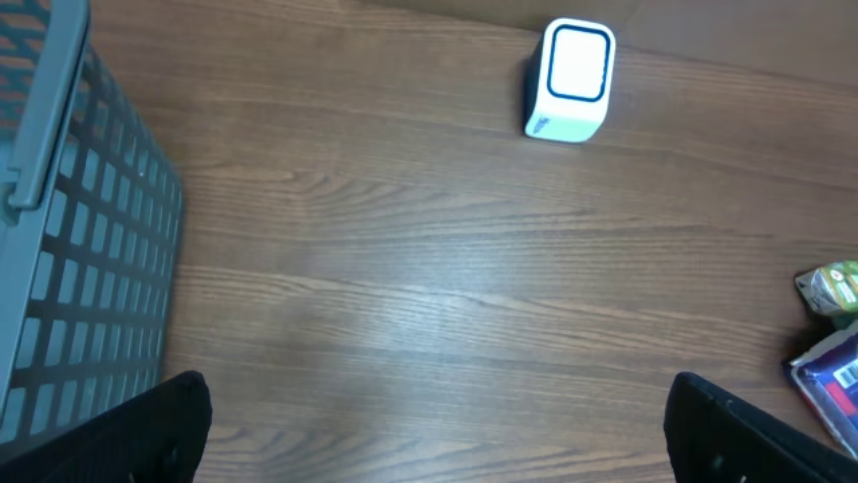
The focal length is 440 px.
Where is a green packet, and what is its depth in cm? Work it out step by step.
Position in the image: (826, 286)
Endpoints: (826, 266), (826, 315)
Size in pixels = 315 - 266 = 49 px
Real size ≈ 6.2 cm
Depth = focal length * real size / size in pixels = 440 * 6.2 / 49 = 55.7 cm
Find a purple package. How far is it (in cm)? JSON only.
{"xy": [823, 370], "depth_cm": 50.1}
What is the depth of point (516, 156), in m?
0.559
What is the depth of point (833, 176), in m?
0.619
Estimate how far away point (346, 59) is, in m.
0.558
